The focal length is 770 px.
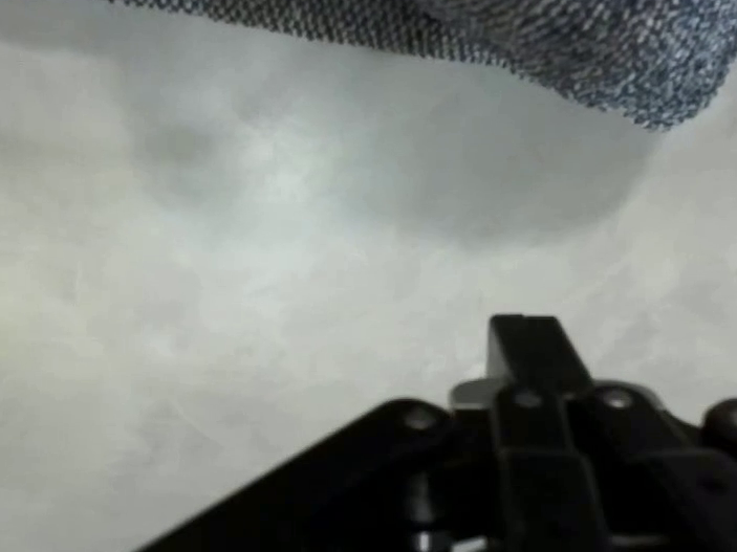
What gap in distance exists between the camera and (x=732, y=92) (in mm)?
281

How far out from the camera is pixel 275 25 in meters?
0.217

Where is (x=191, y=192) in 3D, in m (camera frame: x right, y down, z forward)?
(-0.060, -0.028, 0.264)

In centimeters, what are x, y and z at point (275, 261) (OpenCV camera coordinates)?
(-3.4, -0.5, 28.3)

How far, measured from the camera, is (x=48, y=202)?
0.257m

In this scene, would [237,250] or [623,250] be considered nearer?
[237,250]

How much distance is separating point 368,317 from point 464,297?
0.130 ft

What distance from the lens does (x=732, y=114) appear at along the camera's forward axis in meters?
0.286

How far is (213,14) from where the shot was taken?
0.211 meters

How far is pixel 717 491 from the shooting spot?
0.308ft

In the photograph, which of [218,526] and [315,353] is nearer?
[218,526]

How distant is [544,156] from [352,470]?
0.200m

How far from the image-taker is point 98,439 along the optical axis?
312 mm

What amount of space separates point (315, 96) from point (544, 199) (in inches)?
3.81

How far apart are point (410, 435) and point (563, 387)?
34 millimetres

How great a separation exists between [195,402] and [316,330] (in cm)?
5.8

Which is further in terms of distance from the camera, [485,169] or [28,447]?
[28,447]

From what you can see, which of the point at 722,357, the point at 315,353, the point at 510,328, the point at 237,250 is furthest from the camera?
the point at 722,357

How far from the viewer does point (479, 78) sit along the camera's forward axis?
260mm

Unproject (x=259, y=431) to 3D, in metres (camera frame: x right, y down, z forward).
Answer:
(-0.046, 0.065, 0.324)

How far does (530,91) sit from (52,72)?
0.508 feet

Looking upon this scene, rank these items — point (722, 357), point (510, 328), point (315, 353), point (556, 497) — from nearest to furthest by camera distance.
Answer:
point (556, 497)
point (510, 328)
point (315, 353)
point (722, 357)

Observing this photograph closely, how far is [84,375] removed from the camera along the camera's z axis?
0.967 ft
